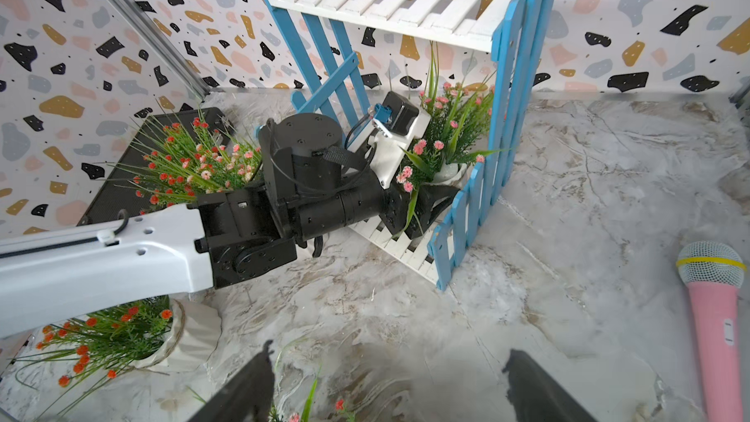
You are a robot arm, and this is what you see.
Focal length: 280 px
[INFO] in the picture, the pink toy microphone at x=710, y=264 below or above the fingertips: above
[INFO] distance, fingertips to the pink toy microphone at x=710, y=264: 40.5 cm
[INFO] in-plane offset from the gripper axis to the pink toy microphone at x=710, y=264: right 34.6 cm / down 9.9 cm
